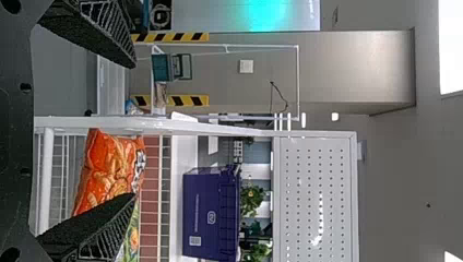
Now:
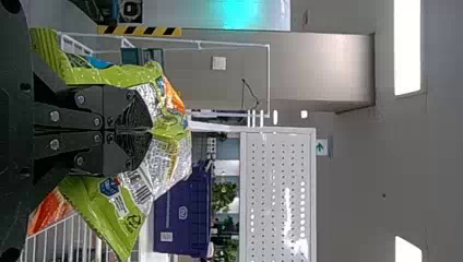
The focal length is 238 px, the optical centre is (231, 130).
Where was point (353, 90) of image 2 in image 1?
[391, 90]
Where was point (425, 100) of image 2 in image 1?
out of view
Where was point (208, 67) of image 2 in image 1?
[235, 70]
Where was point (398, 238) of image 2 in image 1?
[447, 254]
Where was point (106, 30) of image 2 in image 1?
[138, 38]
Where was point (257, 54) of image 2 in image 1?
[285, 55]
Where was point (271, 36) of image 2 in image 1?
[301, 37]
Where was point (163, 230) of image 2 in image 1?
[191, 235]
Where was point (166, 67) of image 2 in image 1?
[194, 71]
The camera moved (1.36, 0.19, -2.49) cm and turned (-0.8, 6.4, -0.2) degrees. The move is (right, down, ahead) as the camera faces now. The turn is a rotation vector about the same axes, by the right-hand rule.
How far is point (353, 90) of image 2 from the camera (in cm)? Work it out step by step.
Same point in image 1: (391, 90)
Lens distortion: small
Without the rotation = (391, 90) rotated by (0.8, -6.4, 0.2) degrees = (355, 90)
Shift in x = 355 - 353 = 2 px, too small to triangulate
Depth ≈ 228.3 cm
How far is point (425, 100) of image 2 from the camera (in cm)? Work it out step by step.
Same point in image 1: out of view, so can't triangulate
Depth ≈ 172.3 cm
